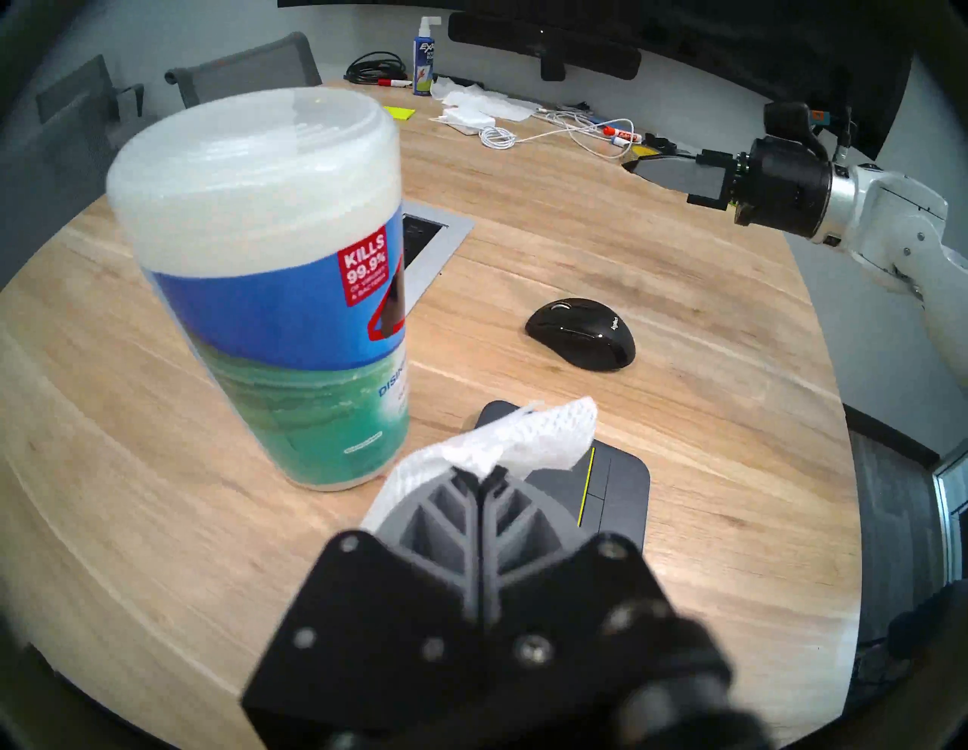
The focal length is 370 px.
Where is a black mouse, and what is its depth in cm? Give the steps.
Location: (586, 332)
Opposite edges: (545, 305), (630, 363)
Size in pixels = √((630 − 545)² + (363 − 305)²) = 103 px
True size ≈ 9.8 cm
Depth = focal length × true size ÷ size in pixels = 370 × 9.8 ÷ 103 = 35.2 cm
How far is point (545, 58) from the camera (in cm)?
76.8
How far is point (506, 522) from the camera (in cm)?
10.1
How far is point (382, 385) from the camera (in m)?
0.19
